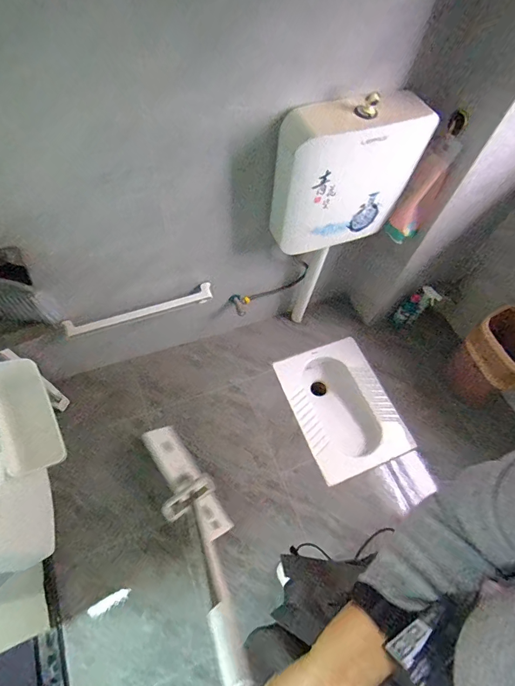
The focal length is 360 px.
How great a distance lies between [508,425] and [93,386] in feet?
5.39

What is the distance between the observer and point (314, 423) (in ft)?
4.79

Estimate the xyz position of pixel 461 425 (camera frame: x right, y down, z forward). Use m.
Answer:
(0.860, 0.350, 1.515)

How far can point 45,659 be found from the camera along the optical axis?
100.8 centimetres

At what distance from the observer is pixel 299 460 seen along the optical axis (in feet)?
4.45

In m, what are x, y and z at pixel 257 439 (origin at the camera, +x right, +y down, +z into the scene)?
(0.001, 0.376, 1.393)

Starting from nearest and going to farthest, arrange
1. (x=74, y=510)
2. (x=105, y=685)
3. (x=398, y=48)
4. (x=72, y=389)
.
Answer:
1. (x=398, y=48)
2. (x=105, y=685)
3. (x=74, y=510)
4. (x=72, y=389)

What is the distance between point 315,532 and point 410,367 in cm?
86.9

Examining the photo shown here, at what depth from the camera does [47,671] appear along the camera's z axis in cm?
99.8

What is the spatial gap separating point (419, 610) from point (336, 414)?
1.22 meters

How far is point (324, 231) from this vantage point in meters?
1.08

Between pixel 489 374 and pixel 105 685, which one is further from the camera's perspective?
pixel 489 374

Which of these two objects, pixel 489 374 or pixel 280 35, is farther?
pixel 489 374

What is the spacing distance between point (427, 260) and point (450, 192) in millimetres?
290

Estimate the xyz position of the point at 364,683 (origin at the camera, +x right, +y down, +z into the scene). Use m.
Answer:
(0.093, 0.297, 0.313)

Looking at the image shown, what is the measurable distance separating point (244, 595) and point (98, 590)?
1.497 ft

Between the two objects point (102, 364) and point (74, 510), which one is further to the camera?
point (102, 364)

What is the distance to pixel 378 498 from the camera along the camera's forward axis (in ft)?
4.24

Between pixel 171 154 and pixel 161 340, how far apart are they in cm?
73.0

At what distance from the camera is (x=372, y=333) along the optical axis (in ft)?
5.47

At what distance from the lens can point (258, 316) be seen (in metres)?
1.59

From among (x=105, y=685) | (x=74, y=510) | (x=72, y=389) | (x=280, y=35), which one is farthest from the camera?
(x=72, y=389)

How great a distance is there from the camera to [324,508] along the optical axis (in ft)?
4.19
